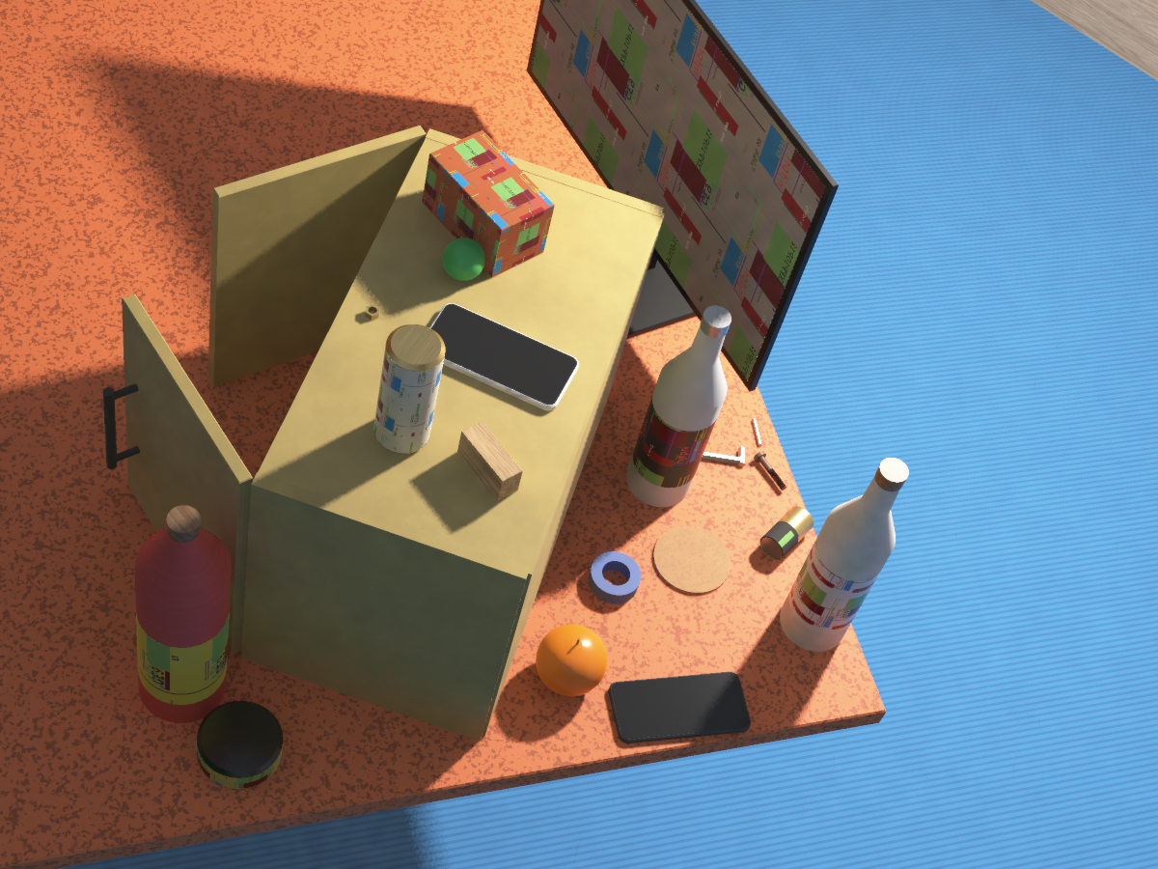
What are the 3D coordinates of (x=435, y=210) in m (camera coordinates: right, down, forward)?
(-0.147, -0.230, 1.921)

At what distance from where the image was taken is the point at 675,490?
2.135 meters

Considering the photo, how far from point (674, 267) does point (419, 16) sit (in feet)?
1.973

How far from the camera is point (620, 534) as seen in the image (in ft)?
6.980

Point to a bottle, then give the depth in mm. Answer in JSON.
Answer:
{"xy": [680, 416], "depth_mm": 2022}

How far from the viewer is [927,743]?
9.421 feet

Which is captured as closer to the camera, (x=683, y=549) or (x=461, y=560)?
(x=461, y=560)

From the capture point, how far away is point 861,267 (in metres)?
3.444

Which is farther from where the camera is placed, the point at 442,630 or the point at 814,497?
the point at 814,497

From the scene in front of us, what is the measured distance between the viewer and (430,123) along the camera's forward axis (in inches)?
96.86

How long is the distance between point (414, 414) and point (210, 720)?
412 millimetres

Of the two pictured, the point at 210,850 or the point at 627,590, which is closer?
the point at 627,590

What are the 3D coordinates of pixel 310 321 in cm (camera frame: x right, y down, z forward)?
(-30.9, -13.0, 214.8)

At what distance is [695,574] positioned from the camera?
6.915 feet

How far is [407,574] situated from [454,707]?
22.6 cm

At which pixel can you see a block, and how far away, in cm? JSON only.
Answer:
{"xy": [489, 461], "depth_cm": 171.8}

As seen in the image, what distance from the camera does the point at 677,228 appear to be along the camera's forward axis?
2210mm

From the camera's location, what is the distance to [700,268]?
219.3 cm

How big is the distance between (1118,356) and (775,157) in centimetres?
164.9
